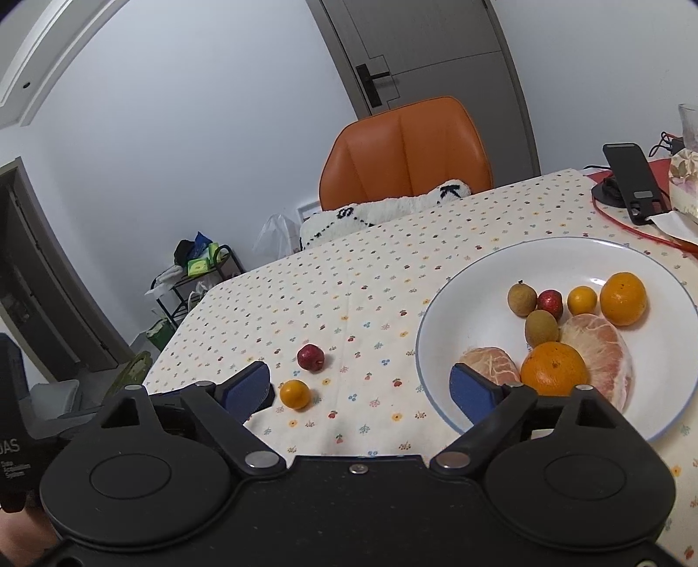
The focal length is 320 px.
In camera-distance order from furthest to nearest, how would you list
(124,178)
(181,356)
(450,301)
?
(124,178)
(181,356)
(450,301)

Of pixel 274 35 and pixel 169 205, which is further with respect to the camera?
pixel 169 205

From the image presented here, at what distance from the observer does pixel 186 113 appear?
146.9 centimetres

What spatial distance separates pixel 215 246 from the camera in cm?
179.6

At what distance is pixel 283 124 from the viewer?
153.1 cm

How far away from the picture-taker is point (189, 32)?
120.2cm

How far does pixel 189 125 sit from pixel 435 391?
194.5cm

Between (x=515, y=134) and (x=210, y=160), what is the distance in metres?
1.705

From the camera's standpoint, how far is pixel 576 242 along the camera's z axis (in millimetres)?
233

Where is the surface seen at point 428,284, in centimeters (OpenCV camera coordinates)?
(7.3, -0.3, 33.8)

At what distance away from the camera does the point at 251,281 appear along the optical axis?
0.541 meters

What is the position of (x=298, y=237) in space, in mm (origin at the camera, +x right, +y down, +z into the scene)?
(-322, -264, 1694)

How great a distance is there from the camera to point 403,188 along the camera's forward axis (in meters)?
0.822

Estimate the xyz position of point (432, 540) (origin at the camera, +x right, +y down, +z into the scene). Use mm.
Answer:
(11, 38, 37)

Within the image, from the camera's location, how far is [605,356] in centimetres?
15.5

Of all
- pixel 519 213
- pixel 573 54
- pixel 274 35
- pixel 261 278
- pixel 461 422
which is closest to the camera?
pixel 461 422

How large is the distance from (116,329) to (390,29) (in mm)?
2965

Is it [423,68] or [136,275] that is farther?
[136,275]

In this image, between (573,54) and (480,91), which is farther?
(480,91)

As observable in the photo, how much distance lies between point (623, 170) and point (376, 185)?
0.637 m

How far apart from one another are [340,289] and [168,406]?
1.073 feet

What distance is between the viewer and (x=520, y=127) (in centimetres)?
144.4

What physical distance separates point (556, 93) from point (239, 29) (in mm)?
1579
